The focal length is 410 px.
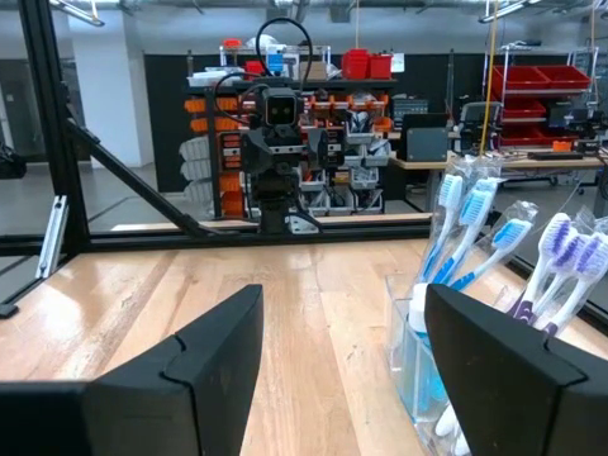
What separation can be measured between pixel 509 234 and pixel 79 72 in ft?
18.938

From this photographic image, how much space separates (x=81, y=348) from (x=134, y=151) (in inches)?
203.82

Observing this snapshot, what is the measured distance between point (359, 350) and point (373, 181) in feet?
6.551

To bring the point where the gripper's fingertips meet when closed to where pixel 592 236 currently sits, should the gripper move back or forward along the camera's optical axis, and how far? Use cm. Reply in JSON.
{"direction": "forward", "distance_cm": 15.1}

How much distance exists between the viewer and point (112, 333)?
0.471 metres

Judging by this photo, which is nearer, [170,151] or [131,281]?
[131,281]

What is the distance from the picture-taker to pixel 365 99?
7.379 ft

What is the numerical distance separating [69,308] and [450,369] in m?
0.564

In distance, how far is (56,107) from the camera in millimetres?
662

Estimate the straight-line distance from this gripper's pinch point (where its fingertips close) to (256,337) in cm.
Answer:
2.6

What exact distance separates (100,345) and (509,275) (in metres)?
0.563

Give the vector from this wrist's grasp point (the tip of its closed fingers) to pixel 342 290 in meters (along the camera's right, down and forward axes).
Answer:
(0.043, 0.069, 0.463)

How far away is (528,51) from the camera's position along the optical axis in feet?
14.415

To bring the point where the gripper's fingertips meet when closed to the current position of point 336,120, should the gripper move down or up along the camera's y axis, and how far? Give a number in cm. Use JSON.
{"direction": "up", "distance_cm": 62.5}

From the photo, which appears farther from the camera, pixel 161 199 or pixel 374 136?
pixel 374 136

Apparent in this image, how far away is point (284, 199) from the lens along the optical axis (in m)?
0.765

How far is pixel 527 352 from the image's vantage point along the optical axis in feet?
0.217

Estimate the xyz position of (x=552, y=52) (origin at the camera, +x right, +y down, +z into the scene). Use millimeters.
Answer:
(2701, -1906, 4408)

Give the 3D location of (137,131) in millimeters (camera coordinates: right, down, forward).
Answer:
(-2090, -1214, 5111)

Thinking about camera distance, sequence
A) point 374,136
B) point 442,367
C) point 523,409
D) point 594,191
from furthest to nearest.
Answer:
1. point 594,191
2. point 374,136
3. point 442,367
4. point 523,409

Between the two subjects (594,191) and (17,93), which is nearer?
(594,191)

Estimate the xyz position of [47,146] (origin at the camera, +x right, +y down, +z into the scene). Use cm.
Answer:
(-42.8, -13.6, 67.7)

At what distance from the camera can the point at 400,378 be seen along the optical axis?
1.208 feet

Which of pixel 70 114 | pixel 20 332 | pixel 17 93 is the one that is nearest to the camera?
pixel 20 332

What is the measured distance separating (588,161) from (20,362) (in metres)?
2.793

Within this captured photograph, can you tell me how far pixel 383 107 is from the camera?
226.5 cm

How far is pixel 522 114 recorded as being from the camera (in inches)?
140.89
